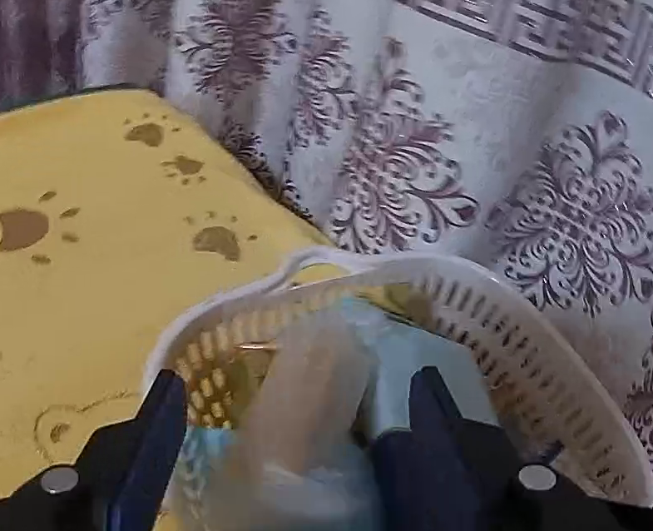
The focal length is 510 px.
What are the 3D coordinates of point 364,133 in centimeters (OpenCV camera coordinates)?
(2.3, -7.8, 29.7)

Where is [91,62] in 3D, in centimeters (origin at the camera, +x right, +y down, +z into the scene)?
(-29.1, -25.2, 55.5)

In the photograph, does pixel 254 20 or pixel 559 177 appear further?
pixel 254 20

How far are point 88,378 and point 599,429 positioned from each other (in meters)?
0.23

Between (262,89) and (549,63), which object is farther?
(262,89)

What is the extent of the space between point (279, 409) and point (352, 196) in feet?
0.66

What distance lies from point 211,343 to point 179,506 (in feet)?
0.22

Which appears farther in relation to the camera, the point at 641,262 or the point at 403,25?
the point at 641,262

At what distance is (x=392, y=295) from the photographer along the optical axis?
0.723 ft

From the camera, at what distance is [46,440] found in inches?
7.53

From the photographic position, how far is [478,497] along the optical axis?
0.256 feet

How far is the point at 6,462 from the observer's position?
0.18 metres

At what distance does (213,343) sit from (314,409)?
2.19 inches

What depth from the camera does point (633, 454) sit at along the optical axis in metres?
0.17

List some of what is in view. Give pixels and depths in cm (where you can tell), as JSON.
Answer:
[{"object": "patterned curtain", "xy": [553, 116], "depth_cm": 26.0}, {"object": "white basket", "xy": [570, 382], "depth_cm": 19.6}, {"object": "clear-wrapped snack", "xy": [312, 407]}]

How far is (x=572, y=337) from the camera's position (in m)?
0.33

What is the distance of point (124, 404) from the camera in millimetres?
217

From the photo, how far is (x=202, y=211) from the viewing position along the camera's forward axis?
0.33 m
